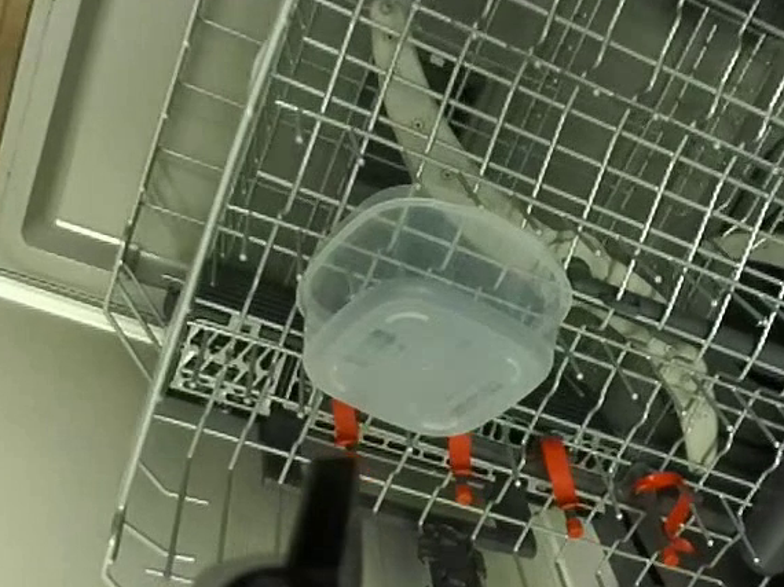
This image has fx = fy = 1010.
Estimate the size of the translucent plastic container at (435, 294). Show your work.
Actual size: about 18.0 cm
Opposite edges: (303, 277), (552, 352)
Size in pixels = sqrt((552 - 303)^2 + (352 - 277)^2) = 260 px
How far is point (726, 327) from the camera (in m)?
0.784
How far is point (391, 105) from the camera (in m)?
0.673
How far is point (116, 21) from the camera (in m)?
0.991
